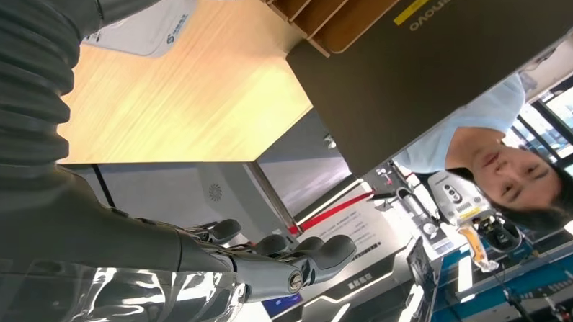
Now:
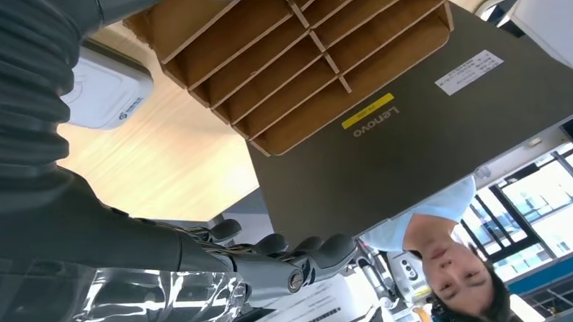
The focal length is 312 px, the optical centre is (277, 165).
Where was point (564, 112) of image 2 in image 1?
out of view
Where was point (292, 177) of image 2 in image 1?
[347, 87]
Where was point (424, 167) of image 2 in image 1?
[500, 44]
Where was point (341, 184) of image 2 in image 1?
[403, 82]
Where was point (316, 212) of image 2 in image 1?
[378, 116]
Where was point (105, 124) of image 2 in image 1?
[155, 50]
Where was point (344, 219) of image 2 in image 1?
[411, 116]
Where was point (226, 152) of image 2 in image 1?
[266, 82]
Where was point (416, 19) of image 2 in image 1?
out of view
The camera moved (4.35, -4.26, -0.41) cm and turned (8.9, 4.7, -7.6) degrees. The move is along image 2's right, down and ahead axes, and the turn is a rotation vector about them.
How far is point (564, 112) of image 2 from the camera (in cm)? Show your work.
Same point in image 1: out of view, so can't triangulate
Depth ≈ 29.0 cm
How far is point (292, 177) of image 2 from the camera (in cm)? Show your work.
Same point in image 1: (347, 87)
Lens distortion: small
With the camera's turn undone = (347, 87) rotated by (-8.9, -4.7, 7.6) degrees = (325, 145)
Shift in x = 325 − 292 = 33 px
Pixels from centre = 325 − 277 = 48 px
Depth = (focal length × move right − pixels from centre × move ahead) ÷ shift = (312 × 4.35 − 48 × (-0.41)) ÷ 33 = (1357.2 − (-19.68)) ÷ 33 = 1376.88 ÷ 33 = 41.7 cm
